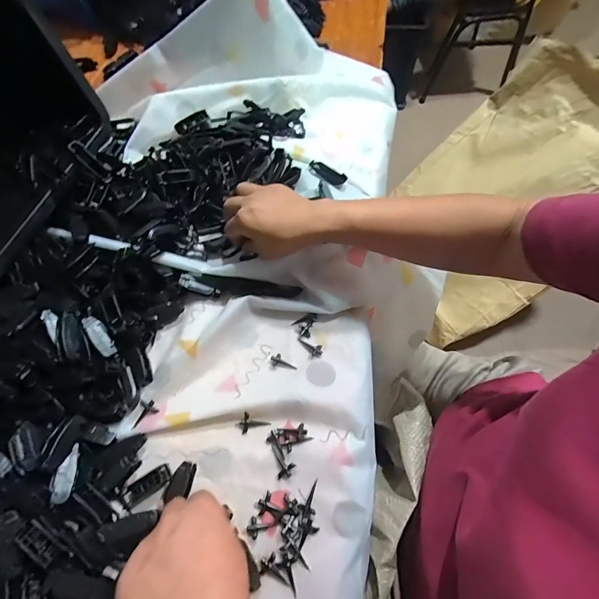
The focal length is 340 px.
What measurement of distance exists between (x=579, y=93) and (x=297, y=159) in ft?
2.378

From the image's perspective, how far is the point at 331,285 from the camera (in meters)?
0.414

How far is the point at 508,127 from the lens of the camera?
34.44 inches

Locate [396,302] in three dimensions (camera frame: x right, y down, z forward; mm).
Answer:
(119, 3, 419)

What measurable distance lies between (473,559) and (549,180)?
0.851 metres

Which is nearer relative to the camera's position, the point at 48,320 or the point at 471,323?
the point at 48,320

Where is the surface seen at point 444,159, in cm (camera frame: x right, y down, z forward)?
(40.1, -38.7, 94.6)

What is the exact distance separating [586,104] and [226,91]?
2.575 ft

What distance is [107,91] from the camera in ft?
1.684

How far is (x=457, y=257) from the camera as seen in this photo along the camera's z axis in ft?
1.139

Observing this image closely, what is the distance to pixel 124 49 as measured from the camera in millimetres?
637

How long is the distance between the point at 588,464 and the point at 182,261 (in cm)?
39.7

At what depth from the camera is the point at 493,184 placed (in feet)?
2.824

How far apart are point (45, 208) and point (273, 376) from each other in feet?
1.135

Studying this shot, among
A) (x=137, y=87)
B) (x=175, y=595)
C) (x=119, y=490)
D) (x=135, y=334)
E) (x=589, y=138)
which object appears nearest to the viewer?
(x=175, y=595)

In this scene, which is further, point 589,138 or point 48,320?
point 589,138

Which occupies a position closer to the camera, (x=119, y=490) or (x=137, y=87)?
(x=119, y=490)

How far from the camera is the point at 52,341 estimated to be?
346mm

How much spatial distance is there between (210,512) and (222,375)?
0.152m

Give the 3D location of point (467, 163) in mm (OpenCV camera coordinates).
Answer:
(453, -365, 918)

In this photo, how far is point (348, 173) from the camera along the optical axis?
478 mm

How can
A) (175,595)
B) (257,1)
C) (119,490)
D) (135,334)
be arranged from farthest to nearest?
(257,1)
(135,334)
(119,490)
(175,595)

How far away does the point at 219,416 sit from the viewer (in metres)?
0.352
